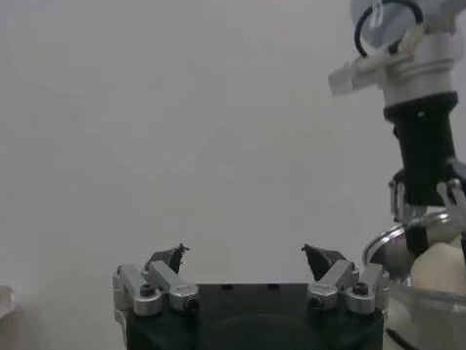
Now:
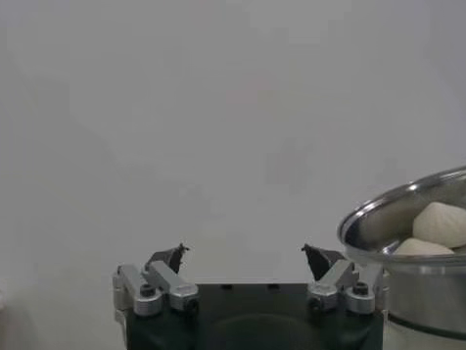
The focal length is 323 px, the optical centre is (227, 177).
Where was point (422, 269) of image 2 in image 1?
[455, 307]
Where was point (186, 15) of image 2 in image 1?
[215, 30]
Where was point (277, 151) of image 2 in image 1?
[299, 169]
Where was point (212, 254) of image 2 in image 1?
[227, 270]
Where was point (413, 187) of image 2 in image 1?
[443, 216]
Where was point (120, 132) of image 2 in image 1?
[143, 142]
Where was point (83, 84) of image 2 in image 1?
[110, 93]
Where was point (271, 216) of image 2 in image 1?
[289, 234]
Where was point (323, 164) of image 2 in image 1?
[345, 185]
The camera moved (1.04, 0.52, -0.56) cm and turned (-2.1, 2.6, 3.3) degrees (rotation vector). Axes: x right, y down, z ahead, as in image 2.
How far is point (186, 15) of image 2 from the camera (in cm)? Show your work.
Same point in image 1: (215, 30)
Lens distortion: small
Without the rotation = (215, 30) rotated by (2.1, -2.6, -3.3) degrees = (191, 16)
Disparity in x = 191 - 186 = 5 px, too small to triangulate
Estimated depth ~ 62.0 cm
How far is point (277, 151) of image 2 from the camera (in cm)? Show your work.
Same point in image 1: (299, 169)
Lens distortion: small
Without the rotation = (299, 169) rotated by (2.1, -2.6, -3.3) degrees = (283, 154)
Disparity in x = 283 - 277 = 6 px, too small to triangulate
Estimated depth ~ 64.4 cm
